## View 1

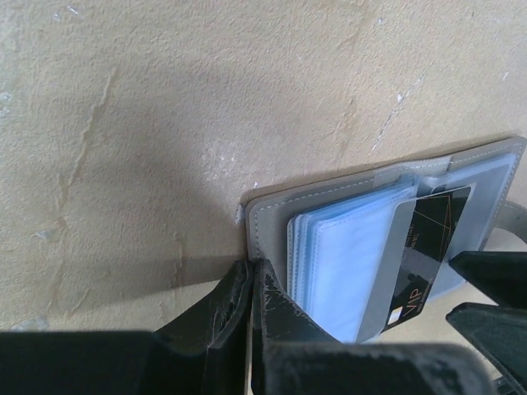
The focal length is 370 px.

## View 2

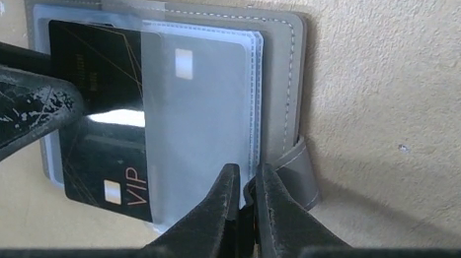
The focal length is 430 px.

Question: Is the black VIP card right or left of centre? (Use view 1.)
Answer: right

